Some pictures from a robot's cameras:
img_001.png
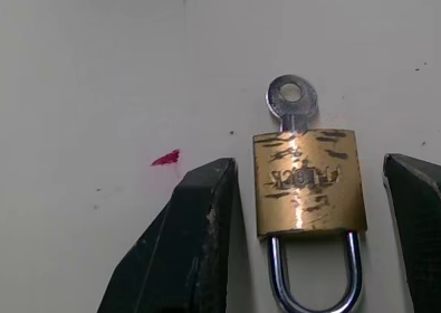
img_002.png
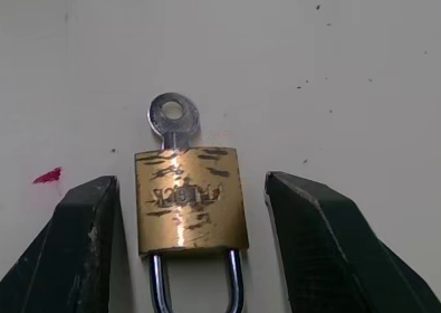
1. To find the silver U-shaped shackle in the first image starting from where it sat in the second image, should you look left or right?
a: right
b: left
a
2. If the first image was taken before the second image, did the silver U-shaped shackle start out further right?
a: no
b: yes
b
